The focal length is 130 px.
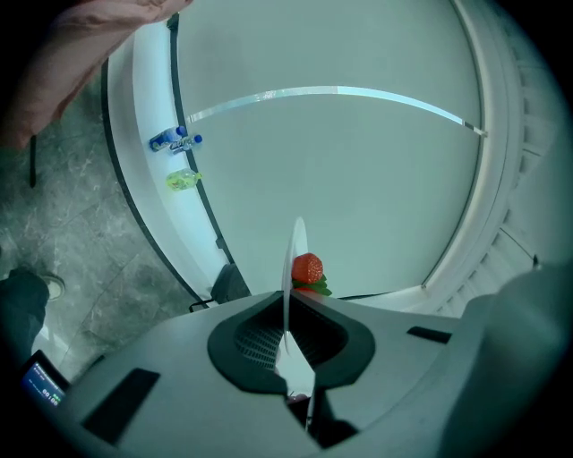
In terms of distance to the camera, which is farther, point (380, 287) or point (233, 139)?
point (380, 287)

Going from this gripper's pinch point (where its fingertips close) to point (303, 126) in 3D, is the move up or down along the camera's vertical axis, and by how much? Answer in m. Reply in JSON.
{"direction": "up", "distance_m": 0.514}

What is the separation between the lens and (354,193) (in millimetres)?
695

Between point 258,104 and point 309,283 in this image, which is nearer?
point 309,283

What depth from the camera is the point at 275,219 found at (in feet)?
2.635

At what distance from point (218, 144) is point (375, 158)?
0.814m

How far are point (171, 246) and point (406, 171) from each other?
1455mm

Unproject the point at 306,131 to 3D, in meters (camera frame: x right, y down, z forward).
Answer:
(0.099, -0.442, 0.551)

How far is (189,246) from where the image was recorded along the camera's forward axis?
2.286 ft

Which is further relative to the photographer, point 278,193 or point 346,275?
point 346,275

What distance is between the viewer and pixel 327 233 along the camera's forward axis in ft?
2.769

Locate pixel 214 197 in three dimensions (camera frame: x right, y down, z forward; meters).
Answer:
(-0.421, -0.172, 0.745)

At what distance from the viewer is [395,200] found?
692mm

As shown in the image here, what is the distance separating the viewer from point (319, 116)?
51.3cm

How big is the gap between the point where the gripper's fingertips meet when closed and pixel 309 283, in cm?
2.0

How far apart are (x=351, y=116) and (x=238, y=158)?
588 millimetres

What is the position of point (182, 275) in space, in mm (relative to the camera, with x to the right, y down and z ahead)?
(-781, 380, 850)

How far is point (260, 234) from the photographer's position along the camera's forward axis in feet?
2.843

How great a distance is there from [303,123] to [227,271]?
1.099m

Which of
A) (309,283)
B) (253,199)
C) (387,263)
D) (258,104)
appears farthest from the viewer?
(387,263)

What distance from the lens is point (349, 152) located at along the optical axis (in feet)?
1.923

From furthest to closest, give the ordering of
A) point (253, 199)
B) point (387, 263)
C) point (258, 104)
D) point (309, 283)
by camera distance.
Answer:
point (387, 263)
point (253, 199)
point (258, 104)
point (309, 283)

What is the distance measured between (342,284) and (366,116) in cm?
126.5

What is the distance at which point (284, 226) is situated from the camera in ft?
2.716

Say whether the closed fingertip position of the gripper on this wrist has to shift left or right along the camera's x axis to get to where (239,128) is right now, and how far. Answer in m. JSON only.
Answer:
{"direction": "left", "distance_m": 0.228}

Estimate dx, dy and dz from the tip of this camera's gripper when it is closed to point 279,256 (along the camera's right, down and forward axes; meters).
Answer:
(-0.048, 0.165, 0.850)

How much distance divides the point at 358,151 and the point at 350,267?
2.749ft
